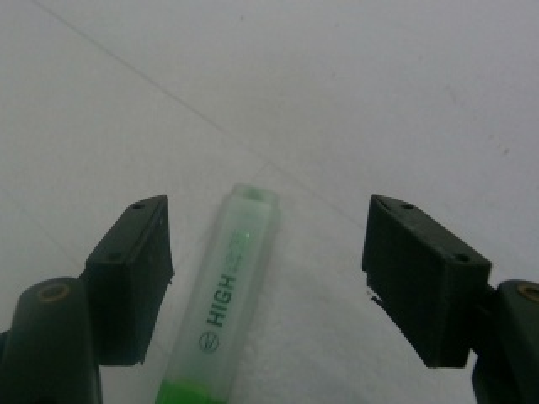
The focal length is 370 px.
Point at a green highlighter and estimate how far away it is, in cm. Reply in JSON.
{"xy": [197, 382], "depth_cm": 12.7}
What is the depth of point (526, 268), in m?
0.147
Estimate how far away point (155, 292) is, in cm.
8.5
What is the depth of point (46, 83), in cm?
19.9
